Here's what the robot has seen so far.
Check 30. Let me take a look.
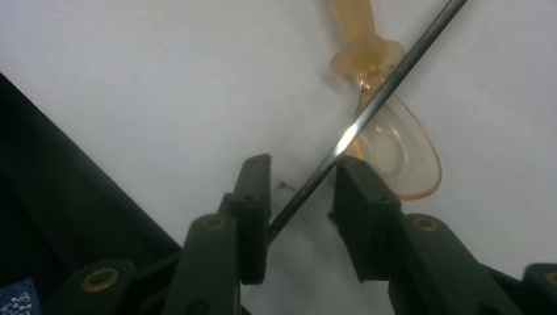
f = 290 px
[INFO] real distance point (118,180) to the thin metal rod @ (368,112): 105mm
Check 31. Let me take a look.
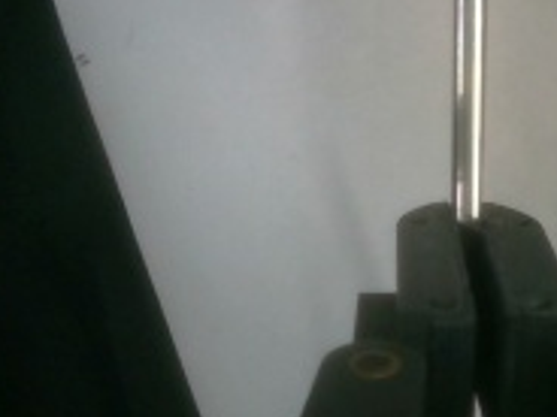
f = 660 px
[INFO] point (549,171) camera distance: 148mm
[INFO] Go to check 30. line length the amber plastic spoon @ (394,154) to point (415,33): 50mm
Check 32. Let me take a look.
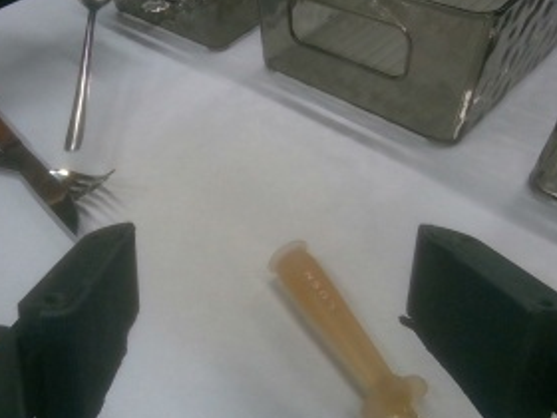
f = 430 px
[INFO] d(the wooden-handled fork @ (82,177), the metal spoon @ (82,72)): 125mm
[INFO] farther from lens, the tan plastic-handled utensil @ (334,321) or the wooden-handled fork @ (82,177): the wooden-handled fork
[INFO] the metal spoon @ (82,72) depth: 336mm
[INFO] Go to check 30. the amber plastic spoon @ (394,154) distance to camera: 112mm
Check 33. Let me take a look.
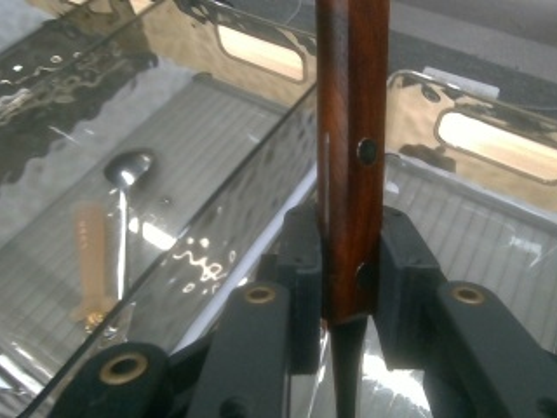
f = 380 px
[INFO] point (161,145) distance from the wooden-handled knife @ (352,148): 263mm
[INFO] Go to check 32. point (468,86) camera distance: 225mm
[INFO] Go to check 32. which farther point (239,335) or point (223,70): point (223,70)
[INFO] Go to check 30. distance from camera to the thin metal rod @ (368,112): 111mm
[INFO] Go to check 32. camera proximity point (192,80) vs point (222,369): point (222,369)
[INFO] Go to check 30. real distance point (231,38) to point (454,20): 91mm
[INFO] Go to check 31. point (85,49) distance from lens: 164mm
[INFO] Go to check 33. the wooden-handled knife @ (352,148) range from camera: 78mm
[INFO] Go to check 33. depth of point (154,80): 322mm
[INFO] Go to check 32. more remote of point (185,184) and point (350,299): point (185,184)
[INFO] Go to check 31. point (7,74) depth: 168mm
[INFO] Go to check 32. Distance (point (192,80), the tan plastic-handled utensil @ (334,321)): 218mm
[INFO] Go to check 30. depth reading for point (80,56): 123mm
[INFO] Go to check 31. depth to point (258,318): 152mm
